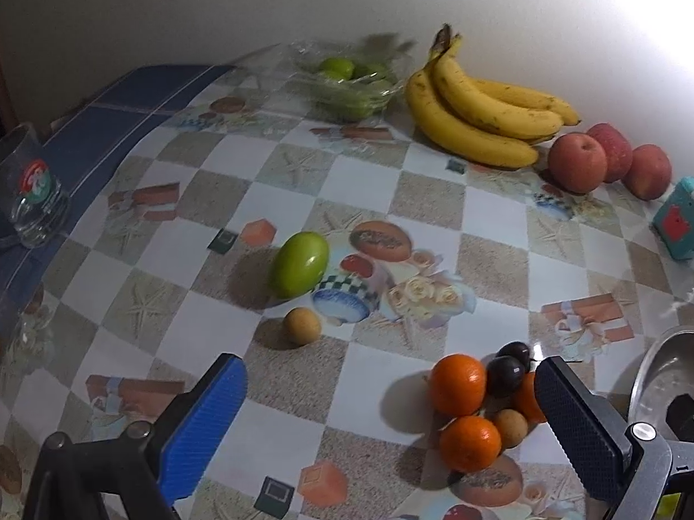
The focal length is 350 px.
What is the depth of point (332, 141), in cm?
35.2
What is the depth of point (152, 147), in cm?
31.7
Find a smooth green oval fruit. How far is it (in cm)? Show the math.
Pixel: (298, 266)
Edge pixels: (283, 298), (314, 232)
Size in the image = √((314 - 283)² + (298 - 232)²) = 73 px
Actual size ≈ 5.1 cm
Distance = focal length × actual size / size in the image = 350 × 5.1 / 73 = 24.5 cm
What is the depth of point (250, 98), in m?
0.404
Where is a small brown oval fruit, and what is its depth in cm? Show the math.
Pixel: (301, 324)
Edge pixels: (294, 308), (310, 342)
Size in the image = √((310 - 294)² + (342 - 308)²) = 38 px
Actual size ≈ 2.4 cm
Distance = focal length × actual size / size in the image = 350 × 2.4 / 38 = 22.1 cm
